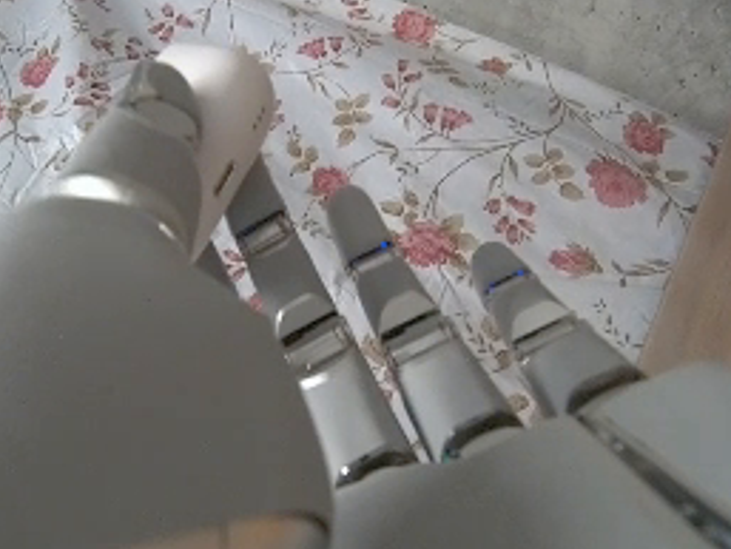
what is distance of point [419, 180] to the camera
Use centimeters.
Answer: approx. 72.6 cm
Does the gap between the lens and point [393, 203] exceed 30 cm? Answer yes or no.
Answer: yes
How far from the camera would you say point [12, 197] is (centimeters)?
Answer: approx. 65.1 cm
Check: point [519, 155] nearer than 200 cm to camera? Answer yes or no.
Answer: yes
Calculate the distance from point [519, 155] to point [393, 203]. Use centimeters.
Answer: approx. 14.8 cm
